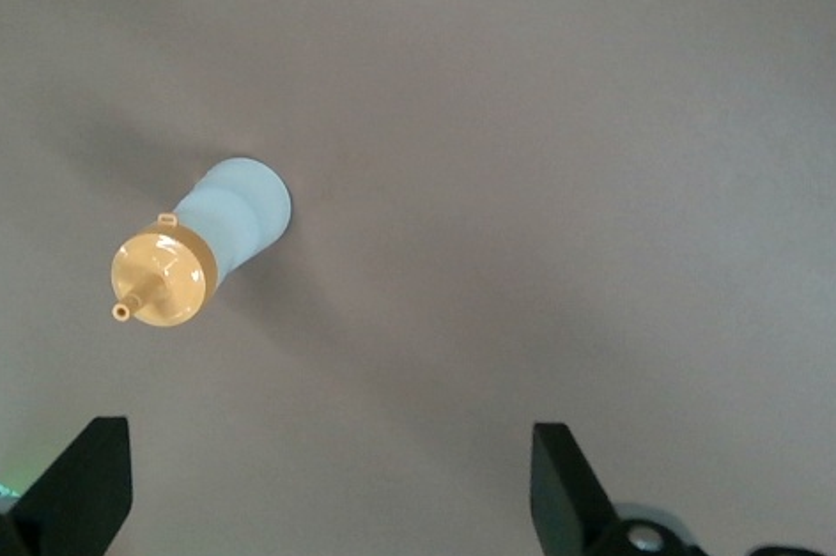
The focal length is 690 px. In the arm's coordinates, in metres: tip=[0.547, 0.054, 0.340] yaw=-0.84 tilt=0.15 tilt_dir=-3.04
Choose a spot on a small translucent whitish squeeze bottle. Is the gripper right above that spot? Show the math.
Small translucent whitish squeeze bottle: at (170, 268)
Spot straight below the gripper: (403, 158)
Gap right in the picture ~ -0.109 m
Gap up in the picture ~ -0.023 m
Picture right, in the arm's axes = (cos(yaw), sin(yaw)) = (cos(-0.84), sin(-0.84)) = (0.667, -0.745)
Picture up, in the arm's axes = (-sin(yaw), cos(yaw)) = (0.745, 0.667)
Move = gap right * picture right + gap up * picture up = -0.109 * (0.667, -0.745) + (-0.023) * (0.745, 0.667) = (-0.090, 0.066) m
Target = tip + move = (0.547, 0.054) + (-0.090, 0.066) = (0.457, 0.120) m
Distance to move = sqrt((-0.090)**2 + 0.066**2) = 0.112 m
Lined up (within 0.02 m)? 0.112 >= 0.02, so no
